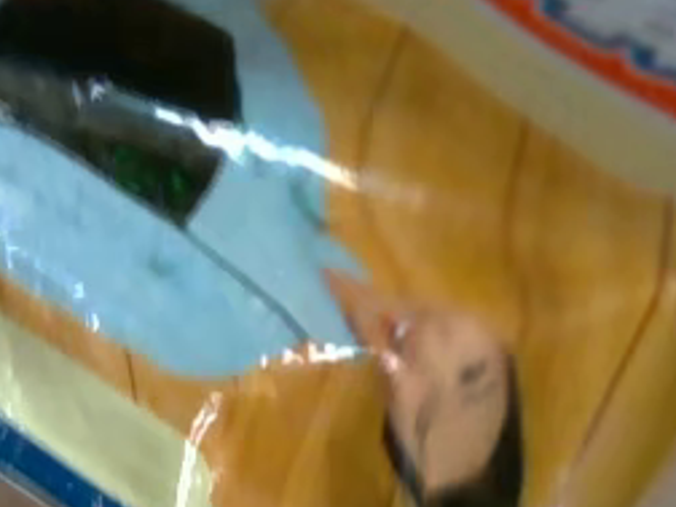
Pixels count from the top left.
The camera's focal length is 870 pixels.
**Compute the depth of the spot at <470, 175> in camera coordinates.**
Relative to the camera, the spot at <470, 175> sits at a depth of 0.169 metres.

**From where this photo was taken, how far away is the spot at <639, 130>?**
Relative to the camera, the spot at <639, 130> sits at a depth of 0.166 metres.

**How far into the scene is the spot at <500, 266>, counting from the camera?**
The depth of the spot at <500, 266> is 0.170 metres.

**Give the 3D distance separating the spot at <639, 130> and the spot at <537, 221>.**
The spot at <639, 130> and the spot at <537, 221> are 0.026 metres apart.

